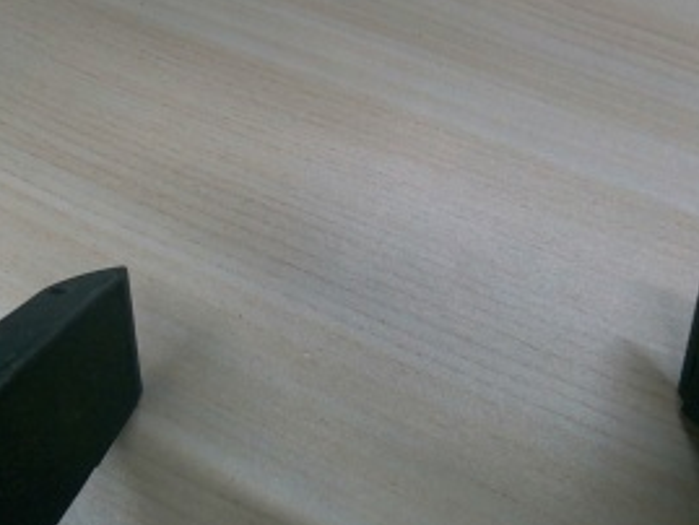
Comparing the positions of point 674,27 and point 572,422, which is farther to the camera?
point 674,27

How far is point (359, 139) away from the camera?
4.34 inches

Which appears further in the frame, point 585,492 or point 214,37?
point 214,37

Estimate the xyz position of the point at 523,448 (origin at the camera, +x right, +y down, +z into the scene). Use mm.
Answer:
(26, 28, 85)

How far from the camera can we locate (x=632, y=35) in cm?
12.3

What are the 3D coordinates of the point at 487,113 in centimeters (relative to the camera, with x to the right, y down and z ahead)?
(2.8, -3.0, 11.3)

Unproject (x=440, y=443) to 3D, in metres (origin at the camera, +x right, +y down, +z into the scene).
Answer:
(0.014, 0.027, 0.085)

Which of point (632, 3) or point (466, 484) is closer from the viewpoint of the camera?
point (466, 484)

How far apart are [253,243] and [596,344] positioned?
2.37 inches

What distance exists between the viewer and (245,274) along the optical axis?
98mm

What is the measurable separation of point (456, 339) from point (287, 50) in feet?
0.24

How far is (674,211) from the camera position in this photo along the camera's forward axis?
10.2cm

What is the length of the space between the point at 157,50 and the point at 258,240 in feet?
0.18

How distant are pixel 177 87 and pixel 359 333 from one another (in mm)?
66

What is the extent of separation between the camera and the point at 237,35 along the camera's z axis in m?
0.12

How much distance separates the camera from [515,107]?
11.3cm

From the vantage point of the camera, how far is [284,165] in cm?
10.8

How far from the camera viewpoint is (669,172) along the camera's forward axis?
4.18 inches

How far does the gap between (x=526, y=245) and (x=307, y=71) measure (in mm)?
58

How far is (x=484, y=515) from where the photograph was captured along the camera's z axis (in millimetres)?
81
